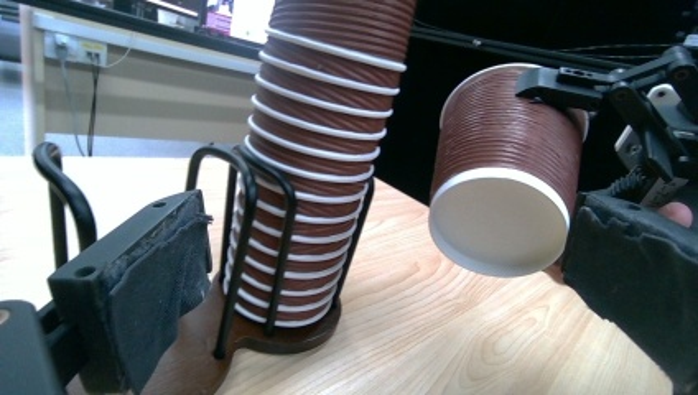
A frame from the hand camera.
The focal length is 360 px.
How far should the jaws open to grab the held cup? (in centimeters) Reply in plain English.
A gripper closing on the held cup needs an opening of about 6.6 centimeters.
